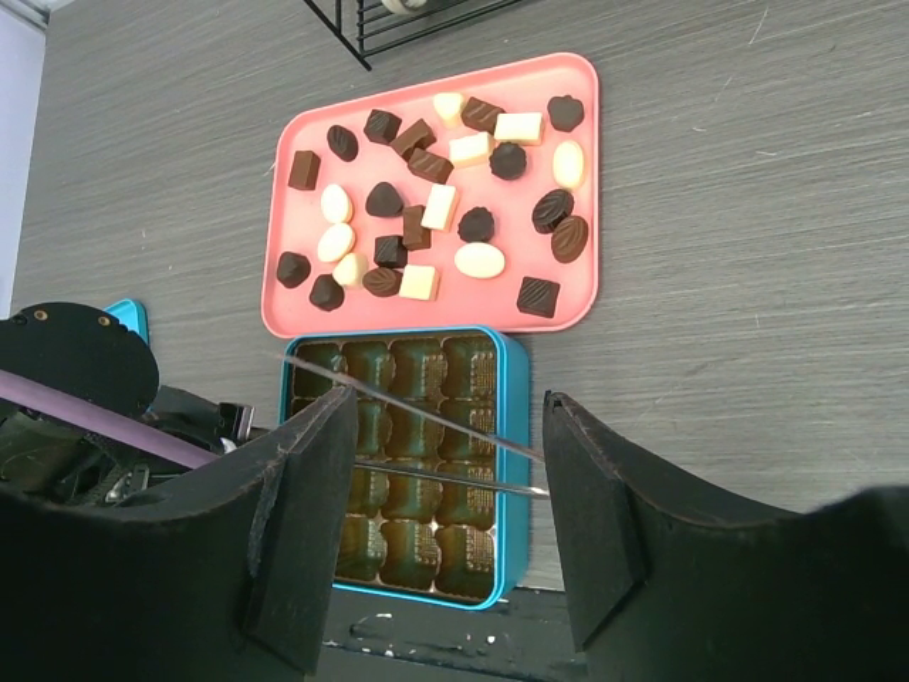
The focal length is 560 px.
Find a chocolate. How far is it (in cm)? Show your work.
Position in the image: (537, 297)
Opposite edges: (518, 293), (556, 301)
Apparent size = sqrt((556 - 518)^2 + (301 - 293)^2) = 39 px
Physical size ≈ 2.8 cm
Distance = focal length * physical size / apparent size = 560 * 2.8 / 39 = 40.2 cm
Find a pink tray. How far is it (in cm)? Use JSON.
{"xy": [521, 85], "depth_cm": 44.9}
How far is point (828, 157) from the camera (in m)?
0.353
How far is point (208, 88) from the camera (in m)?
0.611
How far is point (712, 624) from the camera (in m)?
0.057
